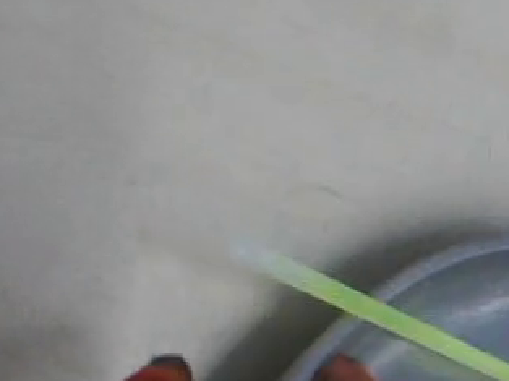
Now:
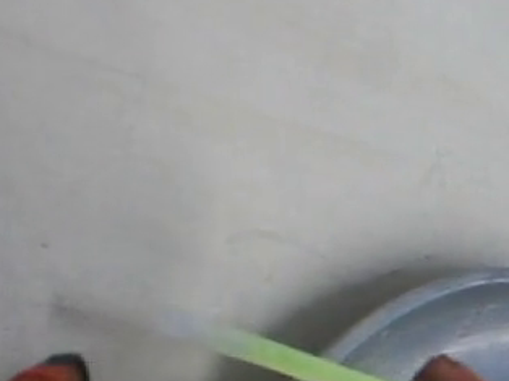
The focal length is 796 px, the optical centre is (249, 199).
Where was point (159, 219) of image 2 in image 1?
[232, 169]
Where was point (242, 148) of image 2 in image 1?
[306, 110]
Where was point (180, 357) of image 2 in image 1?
[246, 288]
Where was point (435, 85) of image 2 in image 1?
[487, 61]
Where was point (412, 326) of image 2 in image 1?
[453, 278]
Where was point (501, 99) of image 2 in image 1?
out of view
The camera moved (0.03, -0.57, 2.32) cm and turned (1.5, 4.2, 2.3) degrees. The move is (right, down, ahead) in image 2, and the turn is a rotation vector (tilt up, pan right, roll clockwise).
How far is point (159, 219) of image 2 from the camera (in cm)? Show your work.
Same point in image 1: (232, 169)
Lens distortion: small
With the camera's turn undone = (232, 169) rotated by (-1.5, -4.2, -2.3) degrees = (173, 192)
Disparity in y = 192 - 219 = -27 px
Pixels from centre = 192 - 199 = -7 px
Depth = (focal length × move down - pixels from centre × move ahead) / disparity = (796 × (-0.57) - (-7) × 2.32) / (-27) = (-453.72 - (-16.24)) / (-27) = -437.48 / (-27) = 16.2 cm
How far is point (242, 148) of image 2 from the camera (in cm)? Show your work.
Same point in image 1: (306, 110)
Lens distortion: small
With the camera's turn undone = (306, 110) rotated by (-1.5, -4.2, -2.3) degrees = (244, 130)
Disparity in y = 130 - 148 = -18 px
Pixels from centre = 130 - 199 = -69 px
Depth = (focal length × move down - pixels from centre × move ahead) / disparity = (796 × (-0.57) - (-69) × 2.32) / (-18) = (-453.72 - (-160.08)) / (-18) = -293.64 / (-18) = 16.3 cm
